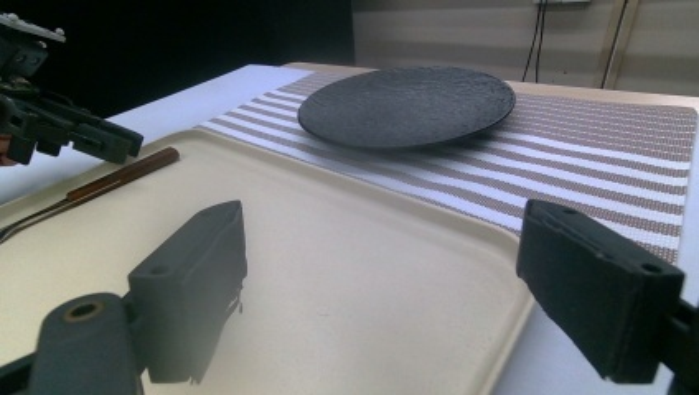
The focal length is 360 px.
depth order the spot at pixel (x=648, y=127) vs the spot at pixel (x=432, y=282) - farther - The spot at pixel (x=648, y=127).
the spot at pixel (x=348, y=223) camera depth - 236 mm.
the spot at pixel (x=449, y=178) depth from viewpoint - 267 mm.
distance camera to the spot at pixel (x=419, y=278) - 190 mm.
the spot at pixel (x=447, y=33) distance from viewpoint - 1417 mm.
